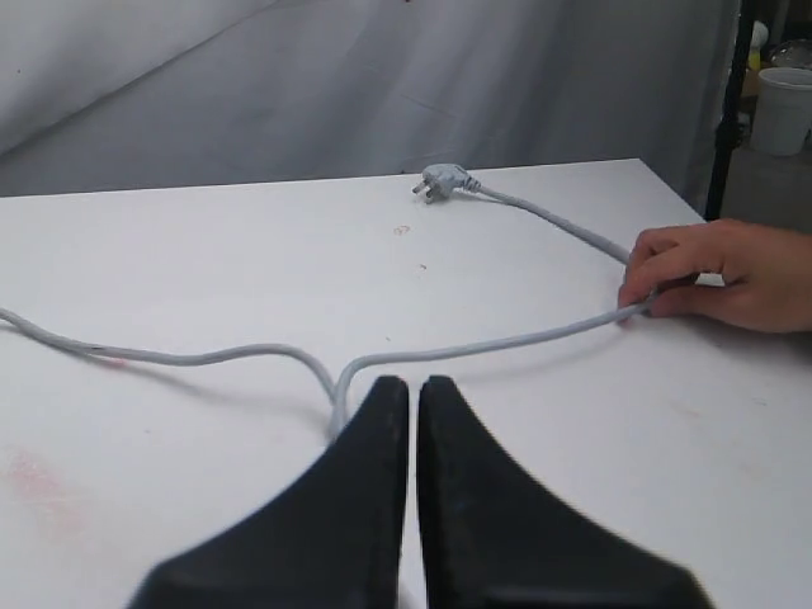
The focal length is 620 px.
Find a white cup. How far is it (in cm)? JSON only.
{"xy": [782, 109], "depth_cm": 233.0}
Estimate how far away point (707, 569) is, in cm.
28.7
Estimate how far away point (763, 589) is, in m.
0.278
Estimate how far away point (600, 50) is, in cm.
92.4
